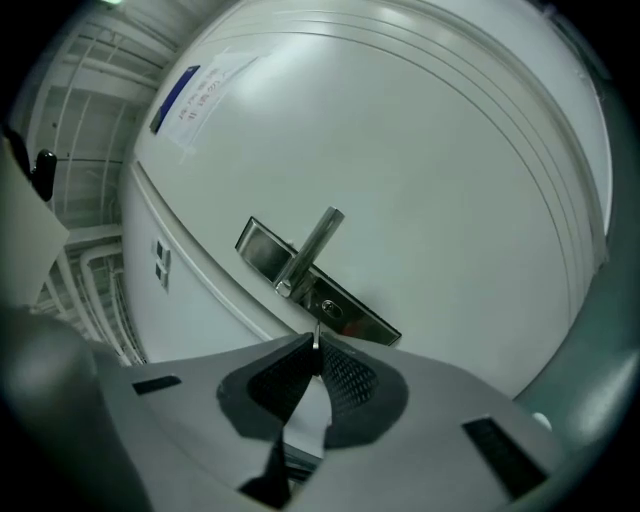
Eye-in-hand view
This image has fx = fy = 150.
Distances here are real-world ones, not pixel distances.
[INFO] Euclidean the spot at pixel [218, 172]–the spot at pixel [453, 299]: 500 millimetres
[INFO] range the keyhole @ [327, 308] to the spot at pixel [210, 284]: 304 millimetres
[INFO] range to the spot at pixel [210, 284]: 333 millimetres
[INFO] depth of the keyhole @ [327, 308]: 243 millimetres
[INFO] farther object (the spot at pixel [248, 257] | the spot at pixel [446, 246]): The spot at pixel [248, 257]
